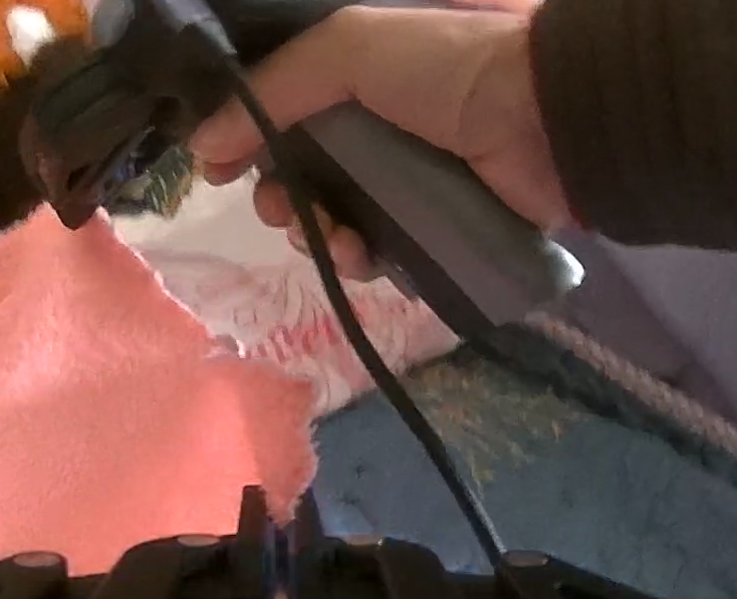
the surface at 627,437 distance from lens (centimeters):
35.9
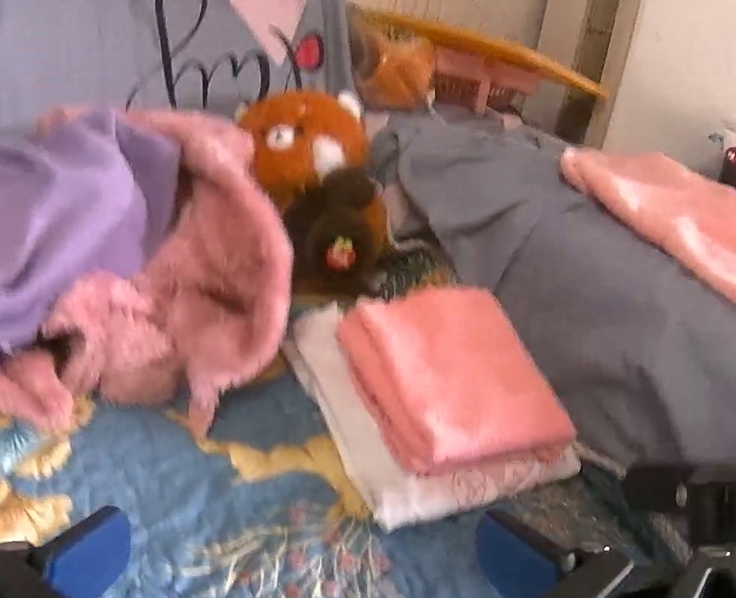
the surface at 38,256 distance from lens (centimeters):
32.8
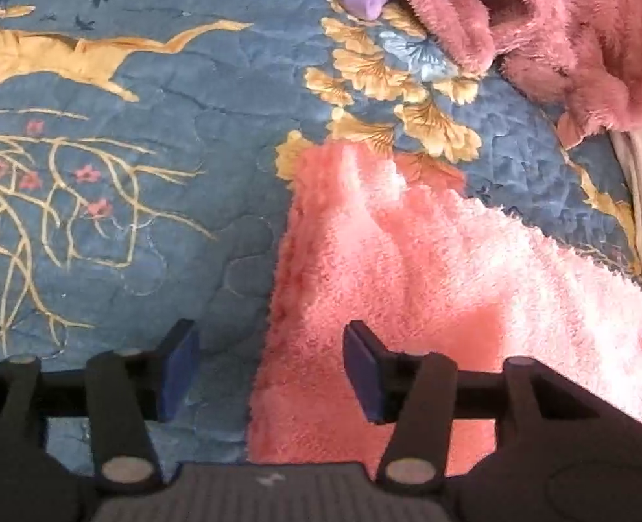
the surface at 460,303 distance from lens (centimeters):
18.3
